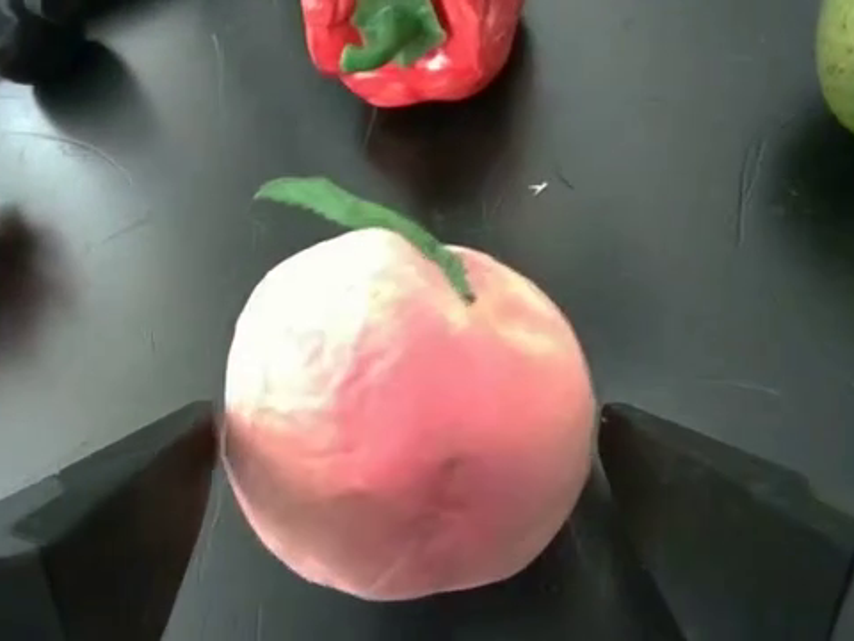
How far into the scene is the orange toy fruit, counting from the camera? 8.7 cm
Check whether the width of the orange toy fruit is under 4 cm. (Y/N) N
